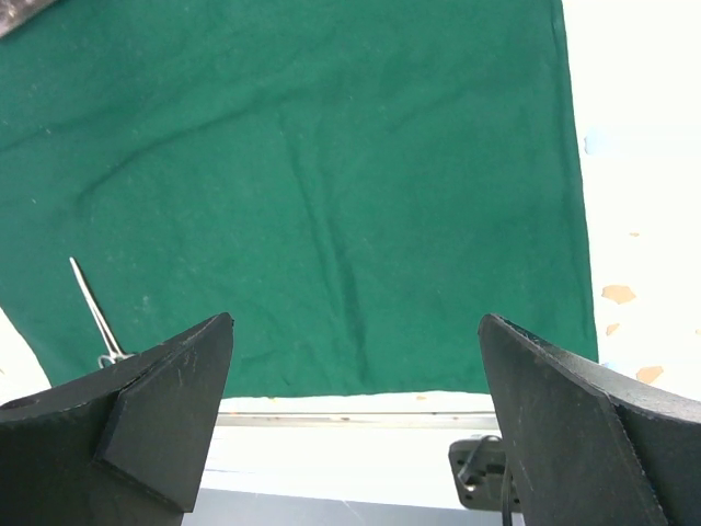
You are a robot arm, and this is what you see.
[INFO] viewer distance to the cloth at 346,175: 11.8 inches.
